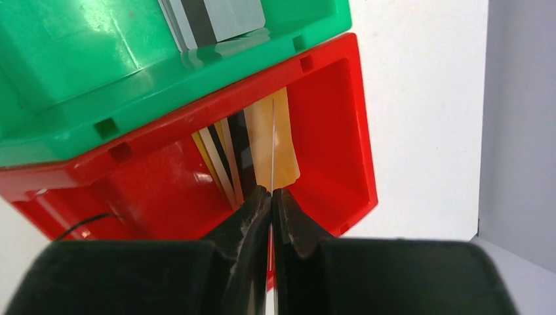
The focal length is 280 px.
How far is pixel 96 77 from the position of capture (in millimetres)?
160

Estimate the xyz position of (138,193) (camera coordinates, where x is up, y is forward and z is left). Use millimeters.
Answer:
(-24, 187, 91)

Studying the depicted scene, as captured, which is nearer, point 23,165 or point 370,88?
point 23,165

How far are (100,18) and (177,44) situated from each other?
0.135 ft

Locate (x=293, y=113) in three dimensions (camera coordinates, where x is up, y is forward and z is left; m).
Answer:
(0.032, 0.216, -0.013)

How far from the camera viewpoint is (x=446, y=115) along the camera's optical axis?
35.8cm

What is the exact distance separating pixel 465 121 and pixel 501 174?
14.9 centimetres

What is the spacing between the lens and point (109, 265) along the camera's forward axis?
31 mm

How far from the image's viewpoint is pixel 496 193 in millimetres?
477

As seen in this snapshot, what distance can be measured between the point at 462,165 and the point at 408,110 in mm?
179

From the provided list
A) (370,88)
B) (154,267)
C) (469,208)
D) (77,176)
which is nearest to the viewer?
(154,267)

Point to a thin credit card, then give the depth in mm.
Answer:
(273,147), 221 mm

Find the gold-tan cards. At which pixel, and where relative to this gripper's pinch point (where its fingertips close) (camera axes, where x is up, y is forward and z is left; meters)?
(284, 164), offset (0.012, 0.082, -0.010)

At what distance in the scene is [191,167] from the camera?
7.90 inches

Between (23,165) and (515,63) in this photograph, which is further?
(515,63)

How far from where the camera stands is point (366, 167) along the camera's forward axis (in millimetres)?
182

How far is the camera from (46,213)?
0.433 feet

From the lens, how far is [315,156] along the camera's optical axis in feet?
0.719

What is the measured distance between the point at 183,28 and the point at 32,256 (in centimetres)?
16.5
